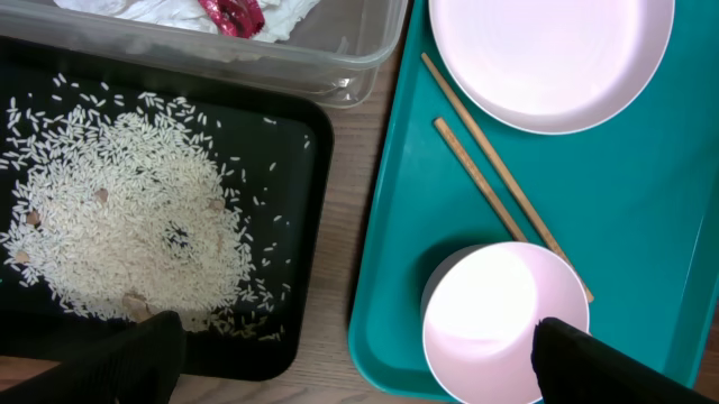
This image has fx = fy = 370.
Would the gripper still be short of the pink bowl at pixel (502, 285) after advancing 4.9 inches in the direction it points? yes
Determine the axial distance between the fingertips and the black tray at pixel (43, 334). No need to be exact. Roughly 4 inches.
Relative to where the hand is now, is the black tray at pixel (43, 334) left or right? Left, no doubt.
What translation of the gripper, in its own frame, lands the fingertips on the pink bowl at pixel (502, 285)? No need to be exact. Move the gripper 4 inches right, 4 inches down and 6 inches forward.
